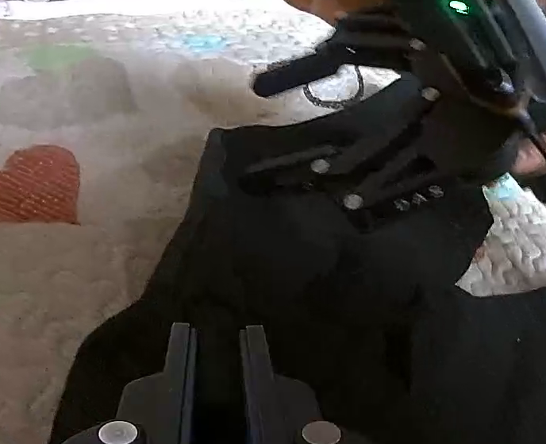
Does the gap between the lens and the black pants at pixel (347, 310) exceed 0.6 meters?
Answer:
Nope
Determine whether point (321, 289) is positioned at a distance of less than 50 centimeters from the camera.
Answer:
Yep
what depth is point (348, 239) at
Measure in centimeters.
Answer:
29.2 centimeters
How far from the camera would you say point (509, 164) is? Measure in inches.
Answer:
7.7 inches
